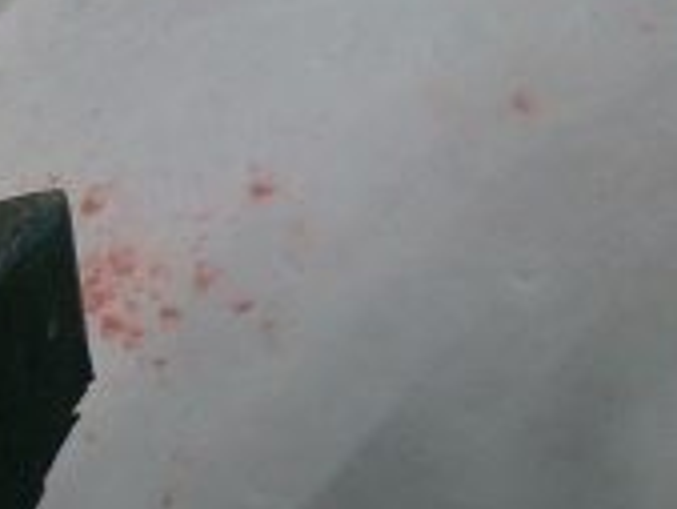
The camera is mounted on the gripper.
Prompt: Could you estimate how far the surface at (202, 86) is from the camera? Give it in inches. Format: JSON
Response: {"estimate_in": 6.4}

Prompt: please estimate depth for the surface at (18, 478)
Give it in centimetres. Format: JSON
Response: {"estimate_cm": 8.7}

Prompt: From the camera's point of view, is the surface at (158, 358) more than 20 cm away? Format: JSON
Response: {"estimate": false}

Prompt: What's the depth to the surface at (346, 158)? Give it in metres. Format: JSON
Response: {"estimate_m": 0.148}

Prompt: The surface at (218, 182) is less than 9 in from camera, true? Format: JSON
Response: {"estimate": true}

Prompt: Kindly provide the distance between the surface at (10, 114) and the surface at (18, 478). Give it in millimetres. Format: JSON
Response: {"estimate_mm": 105}

